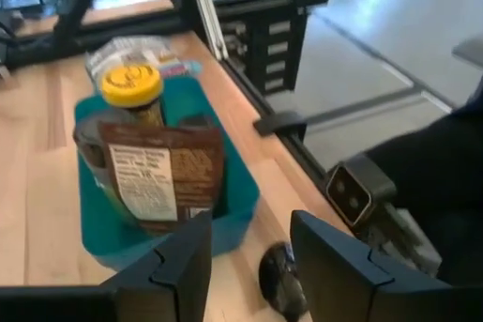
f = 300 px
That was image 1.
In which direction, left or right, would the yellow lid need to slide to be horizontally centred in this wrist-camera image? right
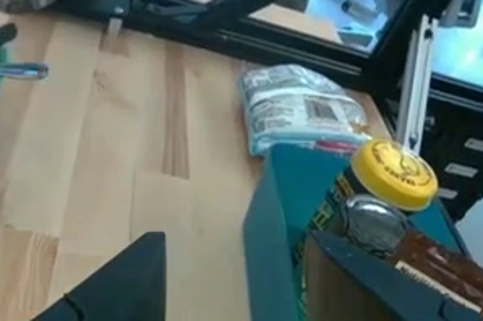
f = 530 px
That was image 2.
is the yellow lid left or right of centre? right
